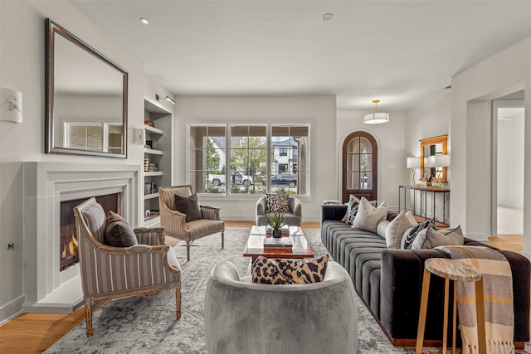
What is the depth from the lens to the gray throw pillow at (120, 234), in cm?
223.8
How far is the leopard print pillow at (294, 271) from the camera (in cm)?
138.6
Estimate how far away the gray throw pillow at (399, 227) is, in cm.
257.4
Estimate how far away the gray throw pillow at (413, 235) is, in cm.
229.7
